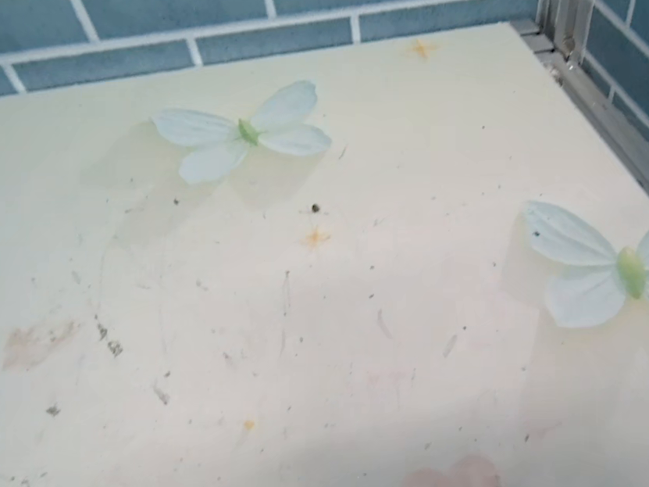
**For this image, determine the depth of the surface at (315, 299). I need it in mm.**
The camera is 254mm from the surface at (315, 299).

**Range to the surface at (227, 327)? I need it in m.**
About 0.252m from the camera.

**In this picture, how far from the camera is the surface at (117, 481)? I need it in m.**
0.210m, roughly.

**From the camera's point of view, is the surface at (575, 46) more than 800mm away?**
no

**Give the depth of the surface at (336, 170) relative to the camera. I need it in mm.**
About 321mm from the camera.

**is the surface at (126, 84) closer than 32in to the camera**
yes

